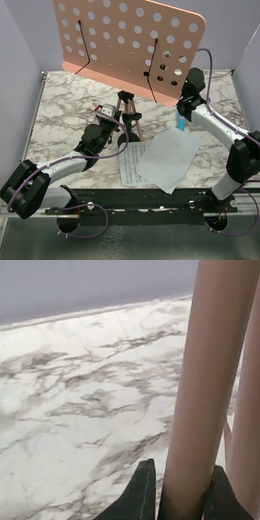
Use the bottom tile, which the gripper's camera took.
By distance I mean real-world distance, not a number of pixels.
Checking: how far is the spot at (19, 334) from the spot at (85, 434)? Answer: 7.8 inches
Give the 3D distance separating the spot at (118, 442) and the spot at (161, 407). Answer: 2.5 inches
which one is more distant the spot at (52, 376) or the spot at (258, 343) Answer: The spot at (52, 376)
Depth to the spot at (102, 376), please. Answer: 19.6 inches
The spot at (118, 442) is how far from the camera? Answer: 16.7 inches
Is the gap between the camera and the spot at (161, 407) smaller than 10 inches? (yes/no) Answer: No
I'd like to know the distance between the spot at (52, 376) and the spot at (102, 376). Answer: 2.2 inches
